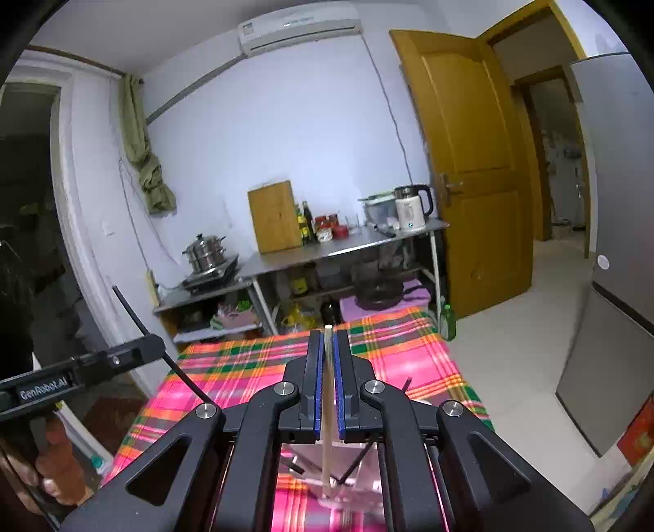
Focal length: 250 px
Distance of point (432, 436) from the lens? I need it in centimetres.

6.3 cm.

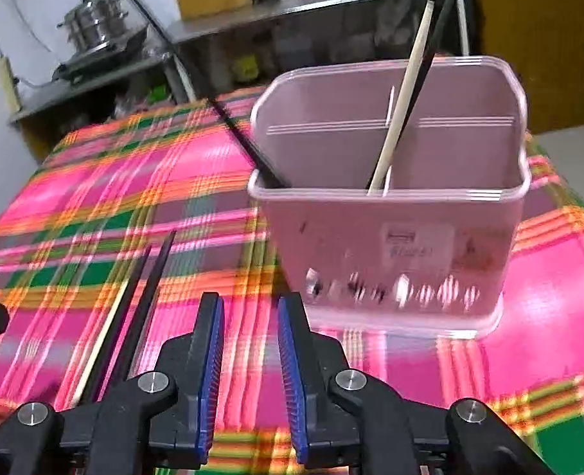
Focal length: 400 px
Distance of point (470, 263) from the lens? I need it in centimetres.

19.5 cm.

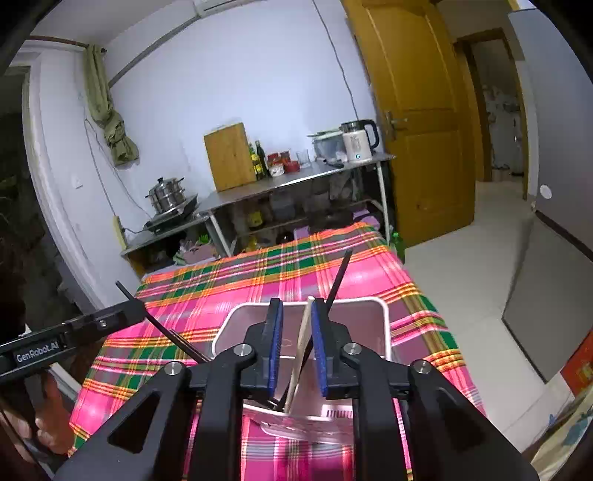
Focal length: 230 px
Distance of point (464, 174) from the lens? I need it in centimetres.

132.3 cm.

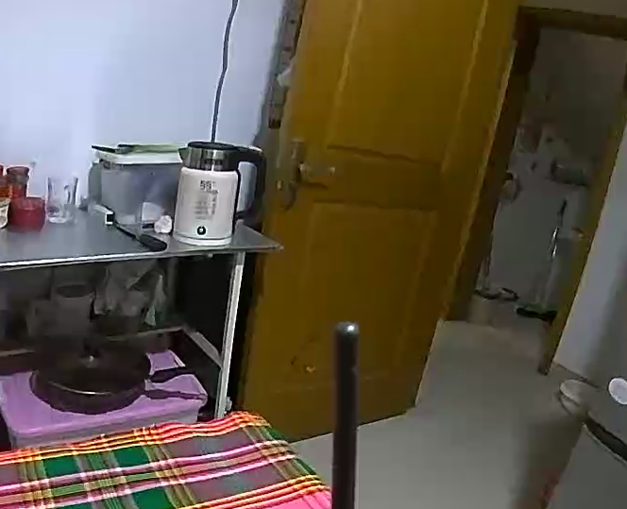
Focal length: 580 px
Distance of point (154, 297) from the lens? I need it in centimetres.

164.7 cm.

